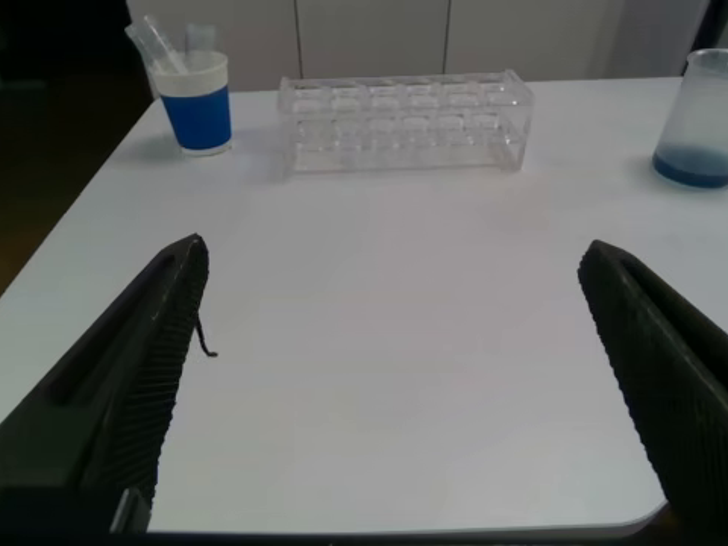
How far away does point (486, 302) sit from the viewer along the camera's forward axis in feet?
1.148

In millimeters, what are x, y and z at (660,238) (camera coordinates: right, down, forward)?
(241, -28, 405)

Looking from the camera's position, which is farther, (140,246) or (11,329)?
(140,246)

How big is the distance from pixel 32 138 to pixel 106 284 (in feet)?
8.370

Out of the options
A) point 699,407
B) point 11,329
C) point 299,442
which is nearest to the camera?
point 699,407

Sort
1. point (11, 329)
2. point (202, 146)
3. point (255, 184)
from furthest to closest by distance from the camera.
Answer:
point (202, 146) → point (255, 184) → point (11, 329)

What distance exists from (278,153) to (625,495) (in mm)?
428

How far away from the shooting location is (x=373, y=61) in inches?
53.37

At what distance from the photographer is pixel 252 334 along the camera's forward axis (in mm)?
328

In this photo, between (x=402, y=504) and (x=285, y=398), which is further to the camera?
(x=285, y=398)

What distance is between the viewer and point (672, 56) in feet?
4.032

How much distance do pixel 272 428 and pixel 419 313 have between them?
127 millimetres

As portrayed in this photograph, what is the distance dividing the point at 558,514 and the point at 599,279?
0.179 m

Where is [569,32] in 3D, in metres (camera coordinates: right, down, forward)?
(0.464, -0.544, 1.116)

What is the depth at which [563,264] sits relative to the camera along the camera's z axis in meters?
0.380

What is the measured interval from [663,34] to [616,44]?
0.488 feet

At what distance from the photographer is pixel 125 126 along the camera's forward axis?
2.425 metres

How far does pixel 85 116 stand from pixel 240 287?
2.708m

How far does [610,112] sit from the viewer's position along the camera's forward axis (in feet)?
1.946

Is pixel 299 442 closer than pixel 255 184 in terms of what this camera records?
Yes

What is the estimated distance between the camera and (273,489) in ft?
0.816

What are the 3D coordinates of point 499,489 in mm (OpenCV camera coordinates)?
(68, 109, 249)

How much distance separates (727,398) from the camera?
7.2cm
